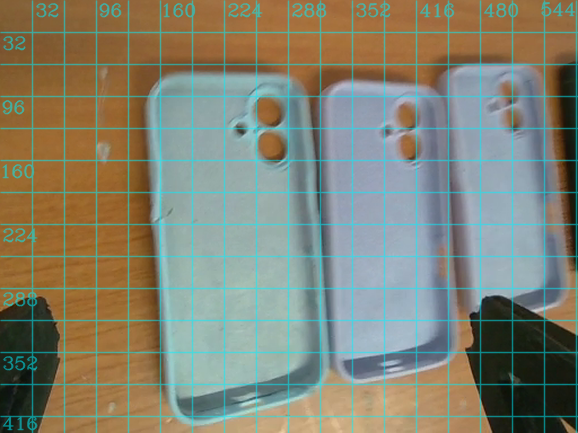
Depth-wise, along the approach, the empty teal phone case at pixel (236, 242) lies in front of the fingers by 10.0cm.
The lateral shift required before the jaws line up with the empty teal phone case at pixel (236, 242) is 1.1cm to the left.
